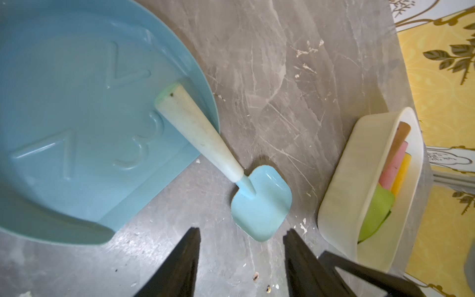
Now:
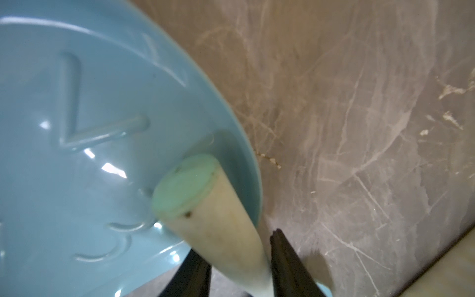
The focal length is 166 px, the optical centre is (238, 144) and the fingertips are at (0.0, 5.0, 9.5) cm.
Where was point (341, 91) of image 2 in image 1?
[245, 55]
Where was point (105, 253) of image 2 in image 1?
[133, 159]
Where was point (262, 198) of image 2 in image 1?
[220, 121]
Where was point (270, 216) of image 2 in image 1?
[227, 133]
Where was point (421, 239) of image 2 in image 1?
[324, 144]
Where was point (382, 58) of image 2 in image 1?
[259, 38]
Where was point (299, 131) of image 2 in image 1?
[230, 78]
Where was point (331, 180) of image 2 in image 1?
[256, 107]
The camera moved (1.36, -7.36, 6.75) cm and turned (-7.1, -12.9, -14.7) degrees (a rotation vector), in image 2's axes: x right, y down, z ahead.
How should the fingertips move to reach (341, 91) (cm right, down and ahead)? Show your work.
Match in image 1: (245, 55)
Lens distortion: small, but non-square pixels can throw off triangulation
Depth ≈ 9.2 cm
Right of the camera ≈ 5.7 cm
Down from the camera ≈ -2.7 cm
Offset = (right, down, depth) − fingertips = (5.7, -2.7, 9.2) − (0.0, 5.0, 9.5) = (5.7, -7.7, -0.3) cm
Between the fingers? no
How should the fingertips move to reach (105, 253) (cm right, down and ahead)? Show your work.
Match in image 1: (133, 159)
Lens distortion: small
With the camera's turn undone = (133, 159) rotated by (7.1, 12.9, 14.7) degrees = (181, 118)
Disparity in y = 118 − 253 = -135 px
Pixels from centre = 118 − 144 = -26 px
Depth = (focal length × move down − pixels from centre × move ahead) / disparity = (166 × (-7.36) − (-26) × 6.75) / (-135) = (-1221.76 − (-175.5)) / (-135) = -1046.26 / (-135) = 7.8 cm
Right of the camera ≈ -6.3 cm
Down from the camera ≈ 4.9 cm
Offset = (right, down, depth) − fingertips = (-6.3, 4.9, 7.8) − (0.0, 5.0, 9.5) = (-6.3, -0.1, -1.7) cm
Between the fingers? no
